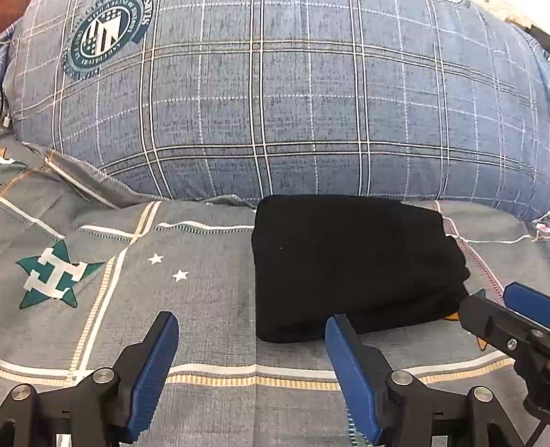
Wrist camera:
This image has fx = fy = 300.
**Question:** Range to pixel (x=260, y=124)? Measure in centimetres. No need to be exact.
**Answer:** 40 centimetres

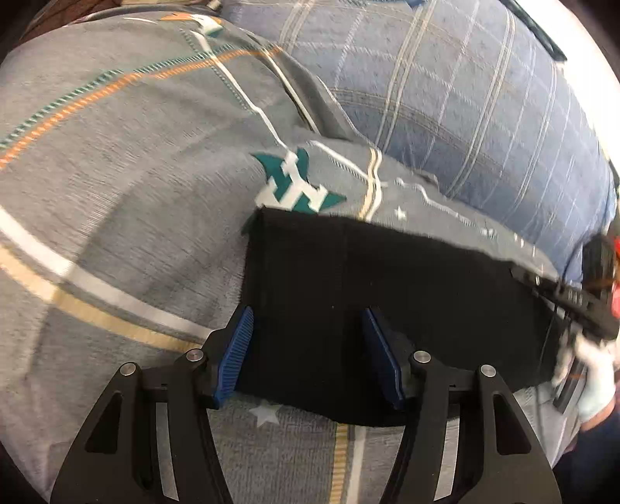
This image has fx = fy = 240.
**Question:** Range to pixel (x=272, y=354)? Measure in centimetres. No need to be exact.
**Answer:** 11 centimetres

